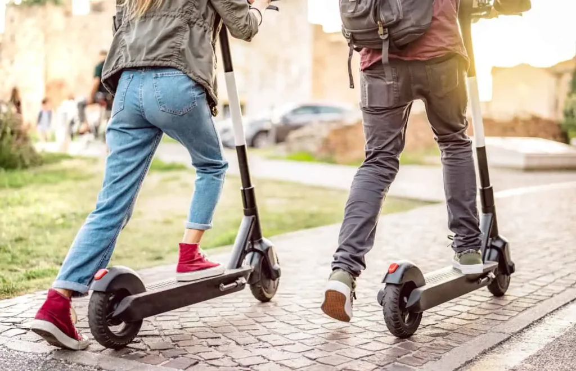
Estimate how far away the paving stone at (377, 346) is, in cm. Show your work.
Opposite edges: (359, 347), (390, 345)
Physical span ≈ 13.7 cm
Span in pixels = √((390 − 359)² + (347 − 345)²) = 31 px
Focal length ≈ 760 px
Distance = focal length × physical span ÷ span in pixels = 760 × 13.7 ÷ 31 = 335.9 cm
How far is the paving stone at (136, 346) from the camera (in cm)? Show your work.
Opposite edges: (127, 345), (148, 347)
Physical span ≈ 9.2 cm
Span in pixels = √((148 − 127)² + (347 − 345)²) = 21 px
Distance = focal length × physical span ÷ span in pixels = 760 × 9.2 ÷ 21 = 333.0 cm
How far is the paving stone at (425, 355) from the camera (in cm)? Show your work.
Opposite edges: (412, 354), (441, 355)
Physical span ≈ 12.1 cm
Span in pixels = √((441 − 412)² + (355 − 354)²) = 29 px
Distance = focal length × physical span ÷ span in pixels = 760 × 12.1 ÷ 29 = 317.1 cm
